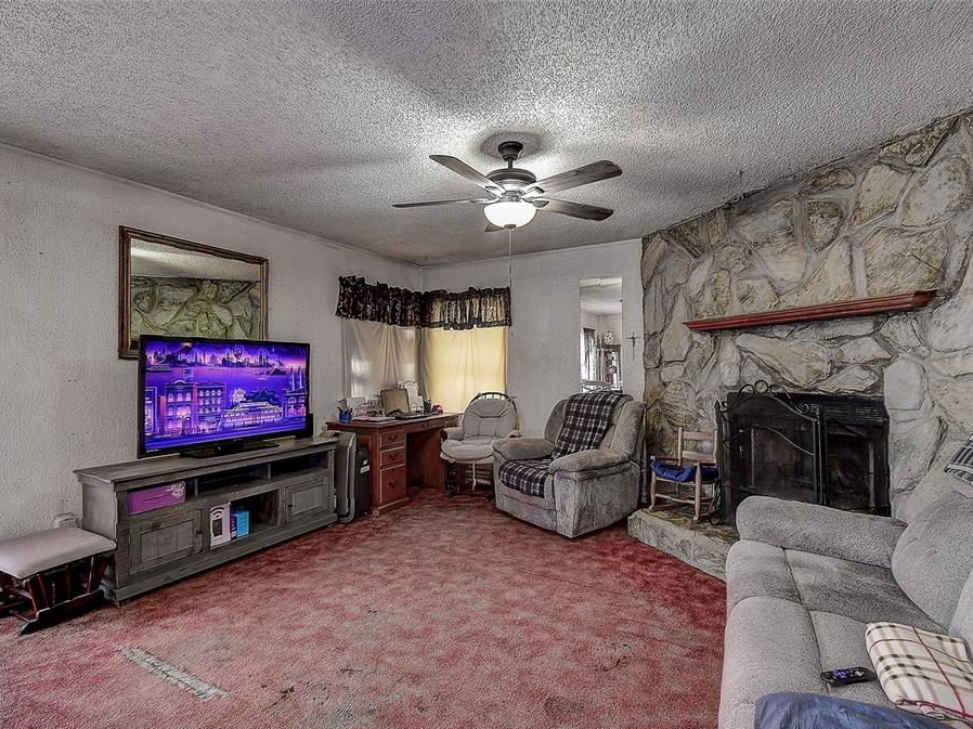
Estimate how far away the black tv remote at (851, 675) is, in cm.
124.4
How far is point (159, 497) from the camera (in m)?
2.863
